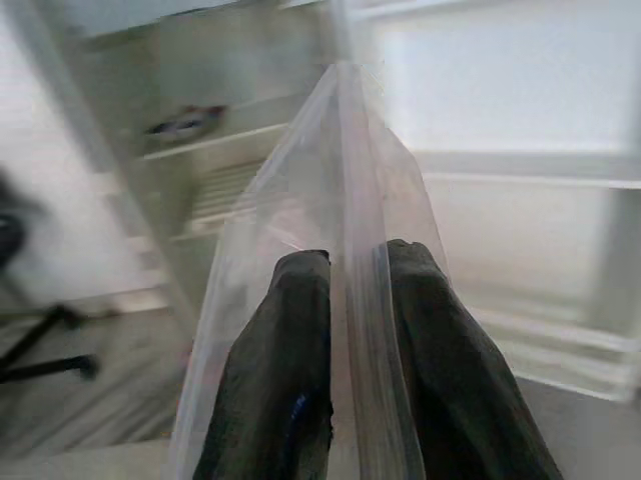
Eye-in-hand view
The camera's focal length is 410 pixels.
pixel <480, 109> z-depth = 480 mm.
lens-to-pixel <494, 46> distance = 434 mm.
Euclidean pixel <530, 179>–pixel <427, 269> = 440 mm.
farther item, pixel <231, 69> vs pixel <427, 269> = Pixel <231, 69>.
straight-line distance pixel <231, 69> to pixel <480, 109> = 593 mm.
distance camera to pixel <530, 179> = 454 mm.
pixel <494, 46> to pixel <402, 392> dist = 467 mm.
